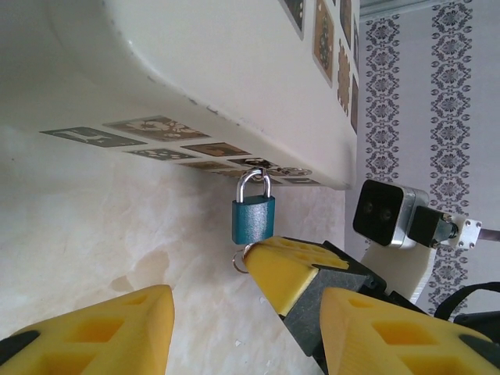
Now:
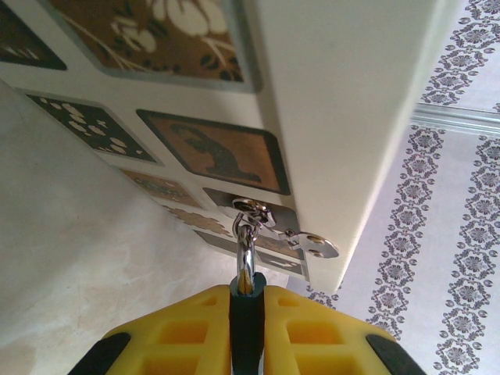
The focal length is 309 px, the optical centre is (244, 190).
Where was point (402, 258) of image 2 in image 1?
[453, 145]
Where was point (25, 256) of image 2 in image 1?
[144, 202]
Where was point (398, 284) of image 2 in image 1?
[455, 172]
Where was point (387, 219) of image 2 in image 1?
[429, 113]
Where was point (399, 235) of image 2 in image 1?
[445, 124]
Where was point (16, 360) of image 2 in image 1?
[160, 257]
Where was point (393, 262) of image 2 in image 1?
[444, 153]
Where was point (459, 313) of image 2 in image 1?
out of view
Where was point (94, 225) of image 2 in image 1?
[171, 179]
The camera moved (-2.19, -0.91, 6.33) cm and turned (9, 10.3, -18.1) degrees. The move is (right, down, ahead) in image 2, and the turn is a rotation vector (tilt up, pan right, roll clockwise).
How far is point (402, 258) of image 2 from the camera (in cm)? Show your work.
Match in image 1: (453, 145)
Lens distortion: small
With the camera's turn undone = (453, 145) rotated by (-9, -10.3, 18.1) degrees = (378, 248)
Disparity in x = 378 - 402 = -24 px
Pixels from centre = 378 - 244 = 134 px
Depth = (focal length * move right - pixels from centre * move ahead) / disparity = (309 * (-2.19) - 134 * 6.33) / (-24) = (-676.71 - 848.22) / (-24) = -1524.93 / (-24) = 63.5 cm
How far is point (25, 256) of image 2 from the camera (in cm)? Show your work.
Match in image 1: (144, 202)
Lens distortion: small
With the camera's turn undone = (144, 202) rotated by (-9, -10.3, 18.1) degrees = (71, 209)
Disparity in y = 209 - 256 = -47 px
Pixels from centre = 209 - 190 = 19 px
Depth = (focal length * move down - pixels from centre * move ahead) / disparity = (309 * (-0.91) - 19 * 6.33) / (-47) = (-281.19 - 120.27) / (-47) = -401.46 / (-47) = 8.5 cm
